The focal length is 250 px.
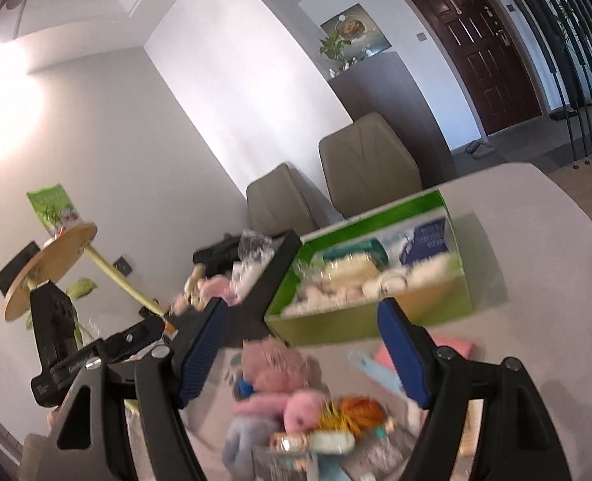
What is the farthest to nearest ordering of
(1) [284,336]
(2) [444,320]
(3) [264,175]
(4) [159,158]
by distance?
1. (3) [264,175]
2. (4) [159,158]
3. (1) [284,336]
4. (2) [444,320]

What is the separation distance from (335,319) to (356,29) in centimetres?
265.1

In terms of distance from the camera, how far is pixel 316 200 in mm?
1465

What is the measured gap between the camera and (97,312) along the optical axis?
76.5cm

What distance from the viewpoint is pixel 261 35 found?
101.0 cm

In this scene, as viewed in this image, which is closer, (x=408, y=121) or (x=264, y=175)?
(x=408, y=121)

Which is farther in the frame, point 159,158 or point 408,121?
point 159,158

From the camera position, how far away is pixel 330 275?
1.212 feet

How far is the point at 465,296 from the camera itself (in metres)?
0.214

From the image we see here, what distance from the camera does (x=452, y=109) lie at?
6.296 ft

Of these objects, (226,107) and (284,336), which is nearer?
(284,336)

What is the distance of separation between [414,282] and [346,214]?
1.035 m

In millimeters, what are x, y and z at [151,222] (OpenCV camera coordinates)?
(-720, -86, 1109)

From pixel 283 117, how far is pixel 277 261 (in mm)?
1098

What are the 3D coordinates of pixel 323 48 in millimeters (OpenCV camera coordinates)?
(147, -1073, 1116)

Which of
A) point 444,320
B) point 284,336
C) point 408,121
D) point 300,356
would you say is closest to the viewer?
point 444,320

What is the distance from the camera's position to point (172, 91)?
138.3 centimetres

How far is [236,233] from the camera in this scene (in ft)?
5.005

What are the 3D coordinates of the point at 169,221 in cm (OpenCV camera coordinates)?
(-65.5, -9.5, 119.4)

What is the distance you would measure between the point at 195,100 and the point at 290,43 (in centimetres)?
74.1

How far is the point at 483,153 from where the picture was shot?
5.772ft

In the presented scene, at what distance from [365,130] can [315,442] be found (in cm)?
122.0

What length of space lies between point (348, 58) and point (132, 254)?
1.574 m
